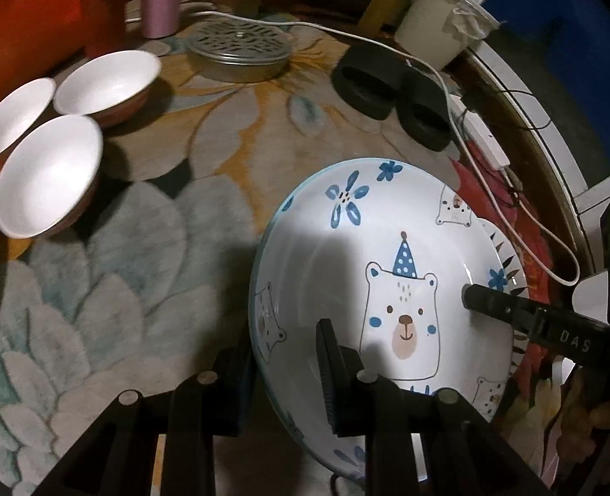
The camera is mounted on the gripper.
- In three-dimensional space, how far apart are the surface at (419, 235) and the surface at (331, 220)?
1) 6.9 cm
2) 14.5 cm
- 1
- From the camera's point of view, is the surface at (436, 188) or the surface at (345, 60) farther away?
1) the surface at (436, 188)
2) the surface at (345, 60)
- 2
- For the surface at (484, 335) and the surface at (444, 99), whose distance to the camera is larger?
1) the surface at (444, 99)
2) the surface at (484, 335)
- 1
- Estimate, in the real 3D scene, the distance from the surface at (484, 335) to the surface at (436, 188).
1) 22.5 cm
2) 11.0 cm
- 2
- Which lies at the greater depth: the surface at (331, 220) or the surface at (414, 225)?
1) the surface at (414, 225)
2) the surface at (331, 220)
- 1
